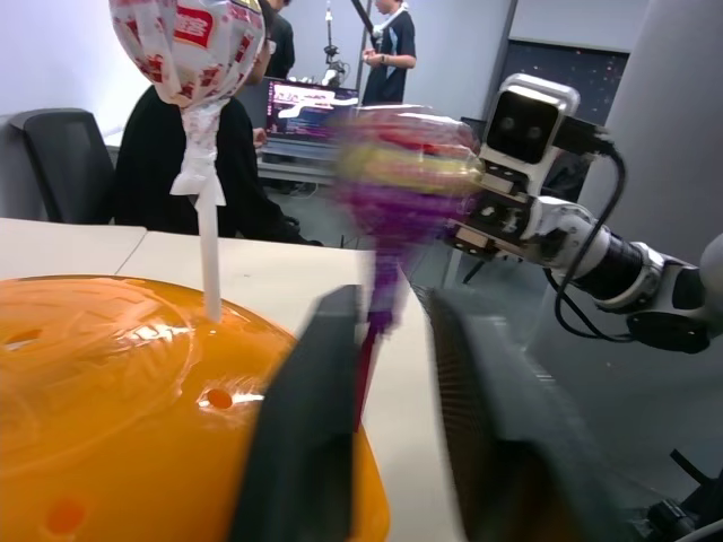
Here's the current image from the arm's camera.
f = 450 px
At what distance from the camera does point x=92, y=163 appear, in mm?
1016

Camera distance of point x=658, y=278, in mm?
377

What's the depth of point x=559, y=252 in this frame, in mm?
357

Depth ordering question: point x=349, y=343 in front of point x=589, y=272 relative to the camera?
Yep.

